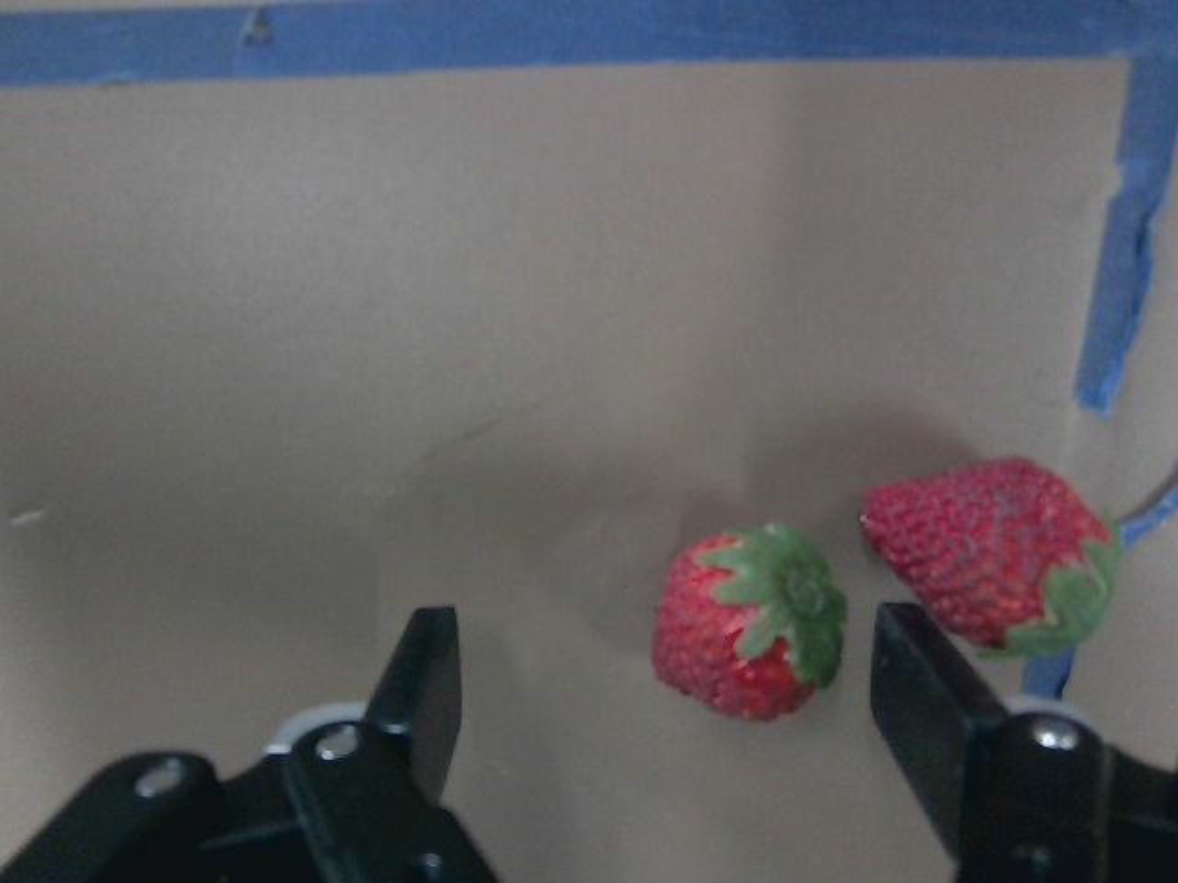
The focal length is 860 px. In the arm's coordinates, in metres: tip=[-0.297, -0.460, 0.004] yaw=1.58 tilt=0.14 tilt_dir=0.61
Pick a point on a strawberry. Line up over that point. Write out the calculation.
Strawberry: at (750, 607)
Going straight down, the gripper lands at: (665, 647)
Error right in the image ≈ 0.009 m
Error up in the image ≈ 0.021 m
Image right, in the arm's axes = (cos(yaw), sin(yaw)) = (cos(1.58), sin(1.58)) = (-0.009, 1.000)
Image up, in the arm's axes = (-sin(yaw), cos(yaw)) = (-1.000, -0.009)
Move = error right * image right + error up * image up = 0.009 * (-0.009, 1.000) + 0.021 * (-1.000, -0.009) = (-0.021, 0.009) m
New position = tip + move = (-0.297, -0.460) + (-0.021, 0.009) = (-0.318, -0.451) m
Length of the move = sqrt((-0.021)^2 + 0.009^2) = 0.023 m
Already lined up (within 0.02 m)? 0.023 >= 0.02, so no
